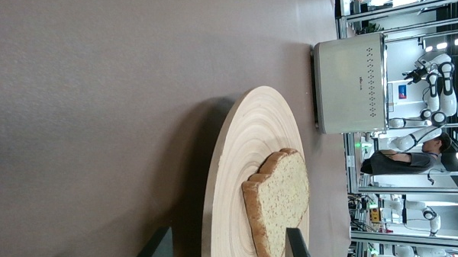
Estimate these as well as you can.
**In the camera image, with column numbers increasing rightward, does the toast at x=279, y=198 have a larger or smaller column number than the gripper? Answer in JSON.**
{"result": "larger"}

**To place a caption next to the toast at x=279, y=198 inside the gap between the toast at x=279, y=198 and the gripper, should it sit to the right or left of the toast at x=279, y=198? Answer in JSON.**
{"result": "left"}

